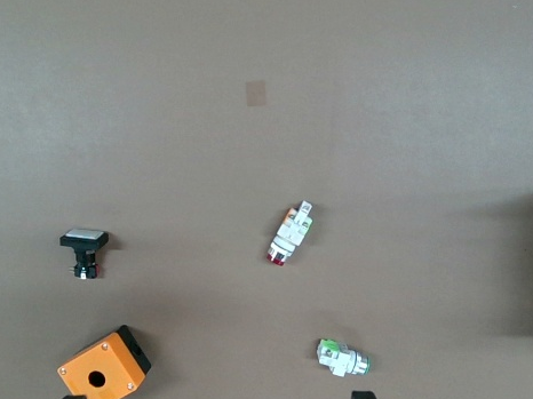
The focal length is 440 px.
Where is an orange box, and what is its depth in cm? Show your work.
Location: (108, 370)
Endpoints: (90, 345), (122, 397)
Size in pixels = √((122 − 90)² + (397 − 345)²) = 61 px
Physical size ≈ 7.4 cm
Distance = focal length × physical size ÷ size in pixels = 440 × 7.4 ÷ 61 = 53.4 cm
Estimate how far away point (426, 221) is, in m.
0.542
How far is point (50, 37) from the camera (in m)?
0.542
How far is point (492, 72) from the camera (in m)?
0.511
